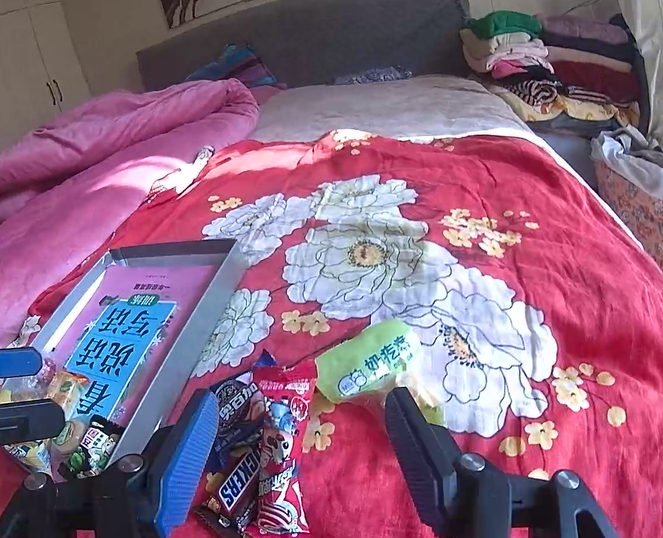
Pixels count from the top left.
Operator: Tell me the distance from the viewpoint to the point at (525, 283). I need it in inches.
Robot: 10.4
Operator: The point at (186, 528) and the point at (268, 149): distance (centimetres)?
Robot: 66.3
